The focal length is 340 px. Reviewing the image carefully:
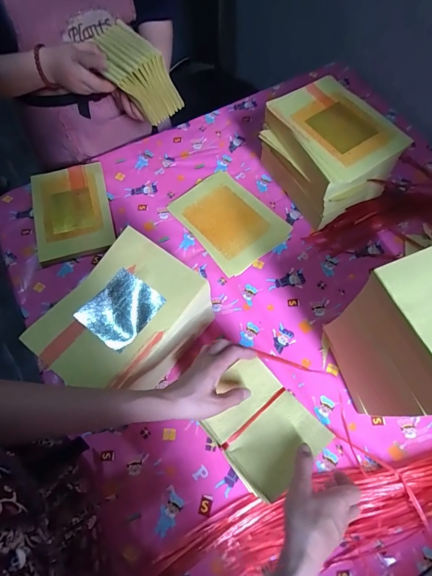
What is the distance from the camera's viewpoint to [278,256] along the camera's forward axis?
2.326 feet

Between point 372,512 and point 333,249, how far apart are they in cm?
46.1

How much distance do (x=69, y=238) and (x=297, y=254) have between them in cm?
48.7

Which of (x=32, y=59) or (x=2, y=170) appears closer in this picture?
(x=32, y=59)

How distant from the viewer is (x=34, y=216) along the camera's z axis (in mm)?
749

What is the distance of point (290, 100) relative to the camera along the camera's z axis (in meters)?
0.65

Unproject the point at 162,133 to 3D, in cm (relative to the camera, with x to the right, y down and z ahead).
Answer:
(-13.2, -38.3, 84.2)

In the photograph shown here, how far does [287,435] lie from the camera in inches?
17.92

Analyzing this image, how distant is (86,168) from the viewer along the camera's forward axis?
2.536ft

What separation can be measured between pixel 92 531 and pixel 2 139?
156.2 centimetres

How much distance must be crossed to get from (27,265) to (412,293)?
2.294 ft

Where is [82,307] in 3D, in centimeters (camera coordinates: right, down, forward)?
(-19.2, 2.9, 49.1)

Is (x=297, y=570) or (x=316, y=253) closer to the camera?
(x=297, y=570)

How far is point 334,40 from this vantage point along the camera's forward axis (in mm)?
1440

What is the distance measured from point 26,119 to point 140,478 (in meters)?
1.39

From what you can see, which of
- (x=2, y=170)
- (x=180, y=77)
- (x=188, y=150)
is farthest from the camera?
(x=2, y=170)

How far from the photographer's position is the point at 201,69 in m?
1.39

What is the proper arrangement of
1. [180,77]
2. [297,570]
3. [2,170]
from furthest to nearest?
[2,170]
[180,77]
[297,570]

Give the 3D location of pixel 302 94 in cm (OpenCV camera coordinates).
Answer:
(16.6, -37.2, 65.6)

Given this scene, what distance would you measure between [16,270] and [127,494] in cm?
48.7

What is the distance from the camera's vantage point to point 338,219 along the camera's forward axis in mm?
707

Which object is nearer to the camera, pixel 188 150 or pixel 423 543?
pixel 423 543

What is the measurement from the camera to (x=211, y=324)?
654 millimetres
